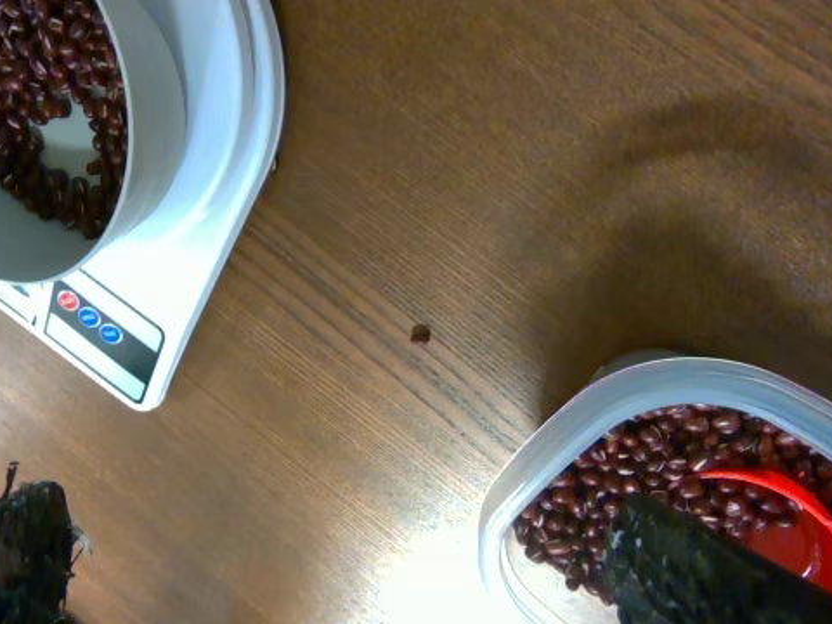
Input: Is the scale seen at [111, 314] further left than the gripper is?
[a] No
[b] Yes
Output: b
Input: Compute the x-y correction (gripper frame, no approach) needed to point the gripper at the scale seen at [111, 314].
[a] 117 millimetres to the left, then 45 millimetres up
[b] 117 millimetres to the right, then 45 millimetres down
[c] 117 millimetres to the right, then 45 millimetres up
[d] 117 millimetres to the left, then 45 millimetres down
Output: d
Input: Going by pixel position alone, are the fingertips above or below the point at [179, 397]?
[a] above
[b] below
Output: b
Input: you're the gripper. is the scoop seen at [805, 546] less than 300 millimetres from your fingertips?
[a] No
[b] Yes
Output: b
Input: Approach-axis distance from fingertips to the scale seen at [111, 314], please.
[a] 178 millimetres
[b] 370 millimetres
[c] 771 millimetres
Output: a
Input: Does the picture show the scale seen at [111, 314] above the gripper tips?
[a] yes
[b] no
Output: a
